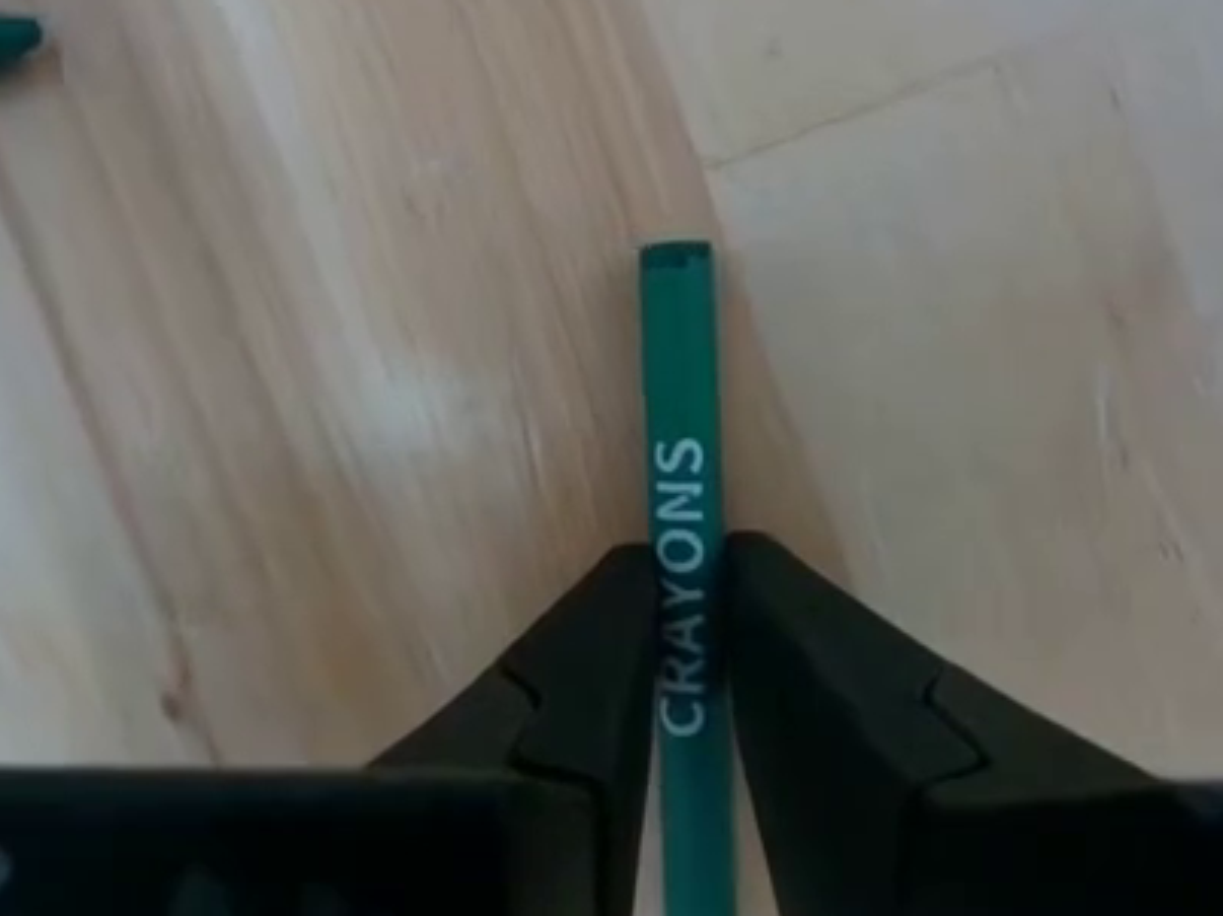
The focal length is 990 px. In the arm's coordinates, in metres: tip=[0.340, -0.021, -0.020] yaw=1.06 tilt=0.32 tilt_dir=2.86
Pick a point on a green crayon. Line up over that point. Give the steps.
Green crayon: at (673, 470)
Where the gripper would land: (698, 591)
Error right in the image ~ -0.002 m
Error up in the image ~ 0.015 m
Image right, in the arm's axes = (cos(yaw), sin(yaw)) = (cos(1.06), sin(1.06)) = (0.489, 0.872)
Image up, in the arm's axes = (-sin(yaw), cos(yaw)) = (-0.872, 0.489)
Move = error right * image right + error up * image up = -0.002 * (0.489, 0.872) + 0.015 * (-0.872, 0.489) = (-0.014, 0.006) m
New position = tip + move = (0.340, -0.021) + (-0.014, 0.006) = (0.326, -0.015) m
Length of the move = sqrt((-0.014)**2 + 0.006**2) = 0.015 m
Lined up to begin with (within 0.02 m)? 0.015 < 0.02, so yes
